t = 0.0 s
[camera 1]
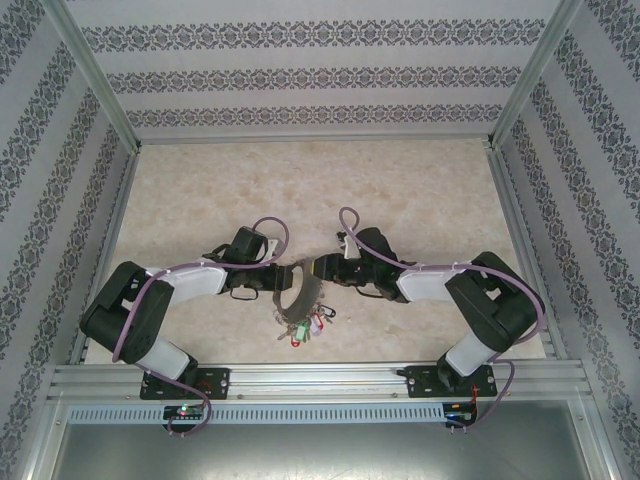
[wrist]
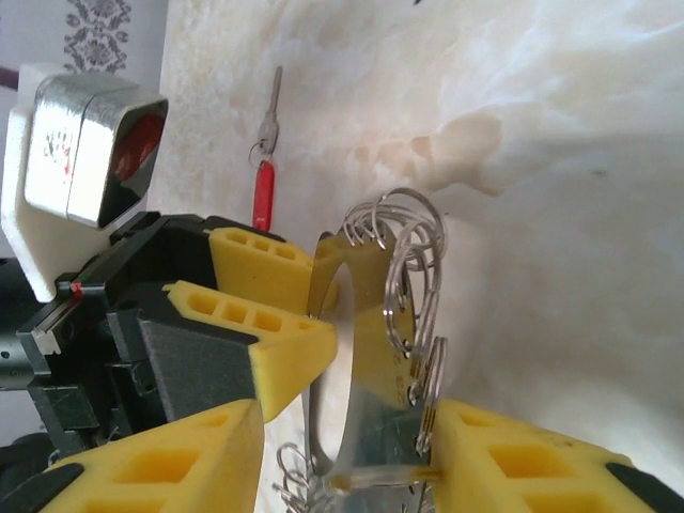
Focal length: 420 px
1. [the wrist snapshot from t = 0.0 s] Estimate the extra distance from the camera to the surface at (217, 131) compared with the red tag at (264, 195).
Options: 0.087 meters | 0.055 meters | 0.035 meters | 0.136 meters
0.087 meters
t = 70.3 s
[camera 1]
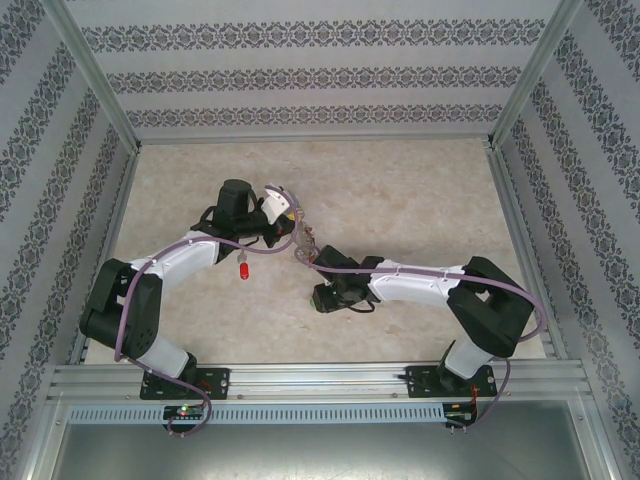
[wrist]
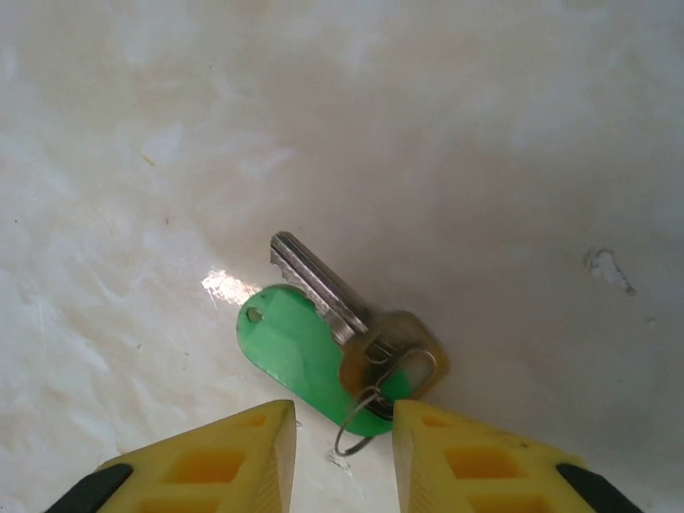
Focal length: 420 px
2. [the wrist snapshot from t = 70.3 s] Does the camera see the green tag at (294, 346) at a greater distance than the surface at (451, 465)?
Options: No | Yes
Yes
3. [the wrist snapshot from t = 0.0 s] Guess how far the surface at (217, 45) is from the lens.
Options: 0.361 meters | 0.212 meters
0.361 meters
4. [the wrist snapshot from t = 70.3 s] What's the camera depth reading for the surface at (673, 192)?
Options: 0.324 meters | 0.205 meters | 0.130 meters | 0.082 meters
0.082 meters
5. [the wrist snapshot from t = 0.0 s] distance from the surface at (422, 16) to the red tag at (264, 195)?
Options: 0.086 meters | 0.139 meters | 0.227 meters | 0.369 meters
0.139 meters
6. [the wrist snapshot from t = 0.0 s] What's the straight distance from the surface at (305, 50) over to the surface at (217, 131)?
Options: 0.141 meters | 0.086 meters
0.141 meters
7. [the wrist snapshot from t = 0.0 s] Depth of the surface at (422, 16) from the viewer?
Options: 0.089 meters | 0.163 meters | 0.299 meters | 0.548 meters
0.163 meters
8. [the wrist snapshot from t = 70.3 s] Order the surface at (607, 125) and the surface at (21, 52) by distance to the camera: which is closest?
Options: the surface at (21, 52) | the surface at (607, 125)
the surface at (607, 125)
